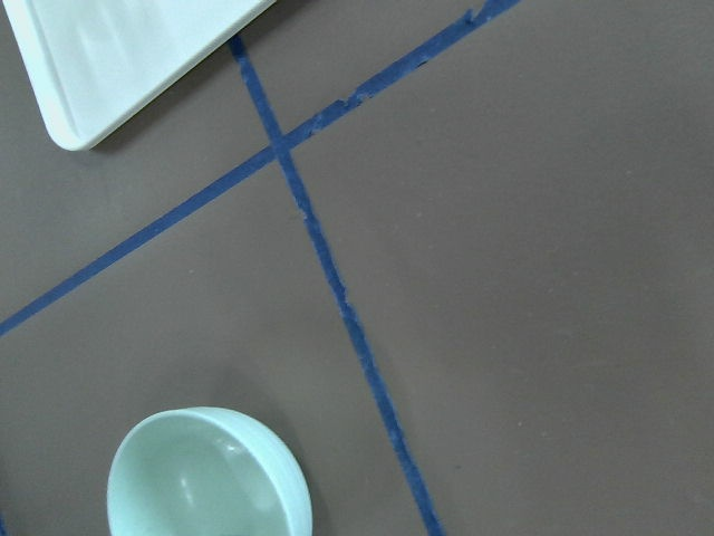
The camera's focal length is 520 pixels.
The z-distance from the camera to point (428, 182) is 11.1 in.
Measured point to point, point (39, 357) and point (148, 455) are 6.8 in apart.
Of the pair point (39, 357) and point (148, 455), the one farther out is point (39, 357).
